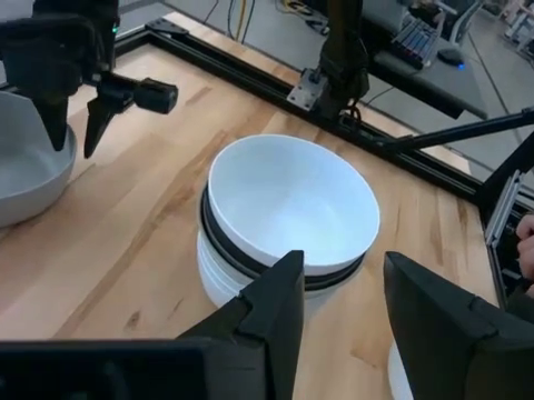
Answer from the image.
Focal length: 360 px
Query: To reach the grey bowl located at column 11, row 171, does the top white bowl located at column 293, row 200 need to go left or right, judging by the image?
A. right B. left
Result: B
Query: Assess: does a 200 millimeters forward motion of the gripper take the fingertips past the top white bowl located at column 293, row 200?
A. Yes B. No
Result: B
